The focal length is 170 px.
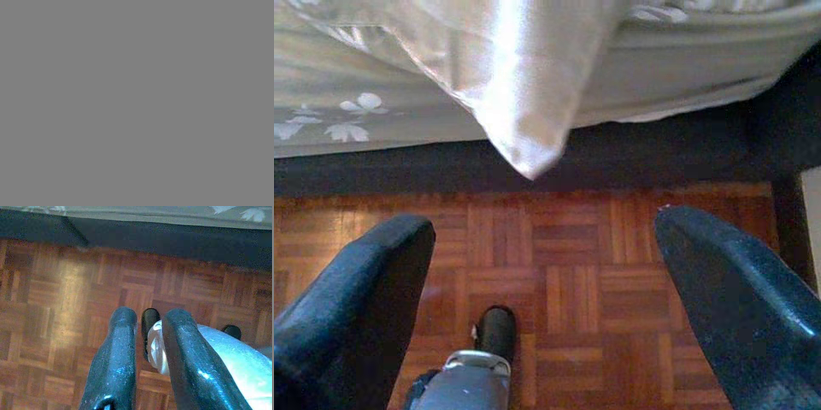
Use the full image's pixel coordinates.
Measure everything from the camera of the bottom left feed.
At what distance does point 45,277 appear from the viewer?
681 millimetres

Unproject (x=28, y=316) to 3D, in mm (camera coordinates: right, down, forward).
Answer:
(-442, 31, 689)

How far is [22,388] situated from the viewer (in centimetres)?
69.7

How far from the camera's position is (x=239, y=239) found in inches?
16.36

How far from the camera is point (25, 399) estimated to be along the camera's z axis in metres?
0.698

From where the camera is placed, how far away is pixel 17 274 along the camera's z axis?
68.9cm

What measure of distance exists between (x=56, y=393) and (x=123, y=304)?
0.446 m

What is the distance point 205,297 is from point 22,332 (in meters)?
0.738

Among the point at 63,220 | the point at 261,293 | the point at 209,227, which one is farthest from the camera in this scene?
the point at 261,293

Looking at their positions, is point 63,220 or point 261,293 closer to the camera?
point 63,220

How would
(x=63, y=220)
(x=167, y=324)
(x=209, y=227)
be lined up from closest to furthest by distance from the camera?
1. (x=167, y=324)
2. (x=209, y=227)
3. (x=63, y=220)

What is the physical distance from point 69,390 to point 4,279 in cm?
52.2

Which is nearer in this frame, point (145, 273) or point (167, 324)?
point (167, 324)

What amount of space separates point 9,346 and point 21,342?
0.180ft

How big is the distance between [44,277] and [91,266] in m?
0.193

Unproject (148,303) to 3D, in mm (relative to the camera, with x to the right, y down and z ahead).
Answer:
(41, -18, 659)

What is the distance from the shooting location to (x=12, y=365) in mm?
698

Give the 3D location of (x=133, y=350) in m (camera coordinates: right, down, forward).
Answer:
(-0.001, 0.016, 0.066)

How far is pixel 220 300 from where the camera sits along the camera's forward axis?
2.104 feet

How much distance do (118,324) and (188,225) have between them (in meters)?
0.396

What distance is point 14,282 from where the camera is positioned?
2.265 feet

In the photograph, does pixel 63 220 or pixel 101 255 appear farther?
pixel 101 255

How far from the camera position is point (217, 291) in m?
0.642
